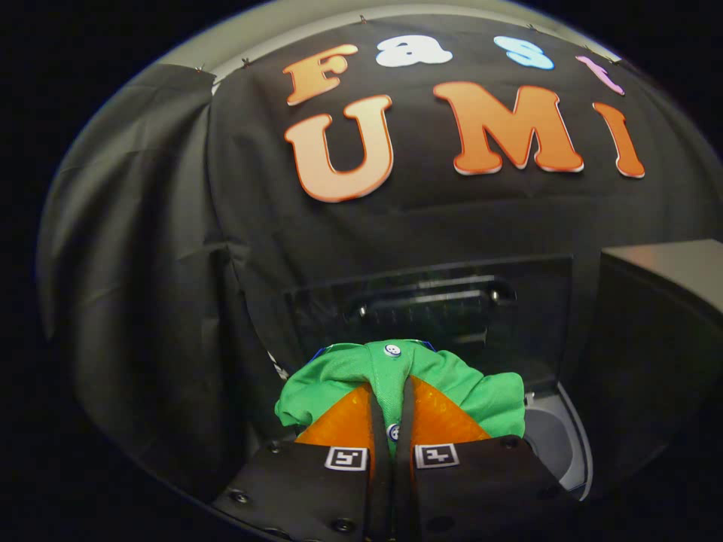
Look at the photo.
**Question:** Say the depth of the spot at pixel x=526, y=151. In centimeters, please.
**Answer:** approximately 44.1 centimeters

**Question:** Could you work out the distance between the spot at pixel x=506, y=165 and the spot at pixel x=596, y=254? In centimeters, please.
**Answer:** approximately 40.4 centimeters

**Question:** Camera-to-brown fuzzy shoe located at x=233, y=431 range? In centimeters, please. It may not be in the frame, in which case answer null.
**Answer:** null

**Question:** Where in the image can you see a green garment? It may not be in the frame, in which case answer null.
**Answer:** x=363, y=365

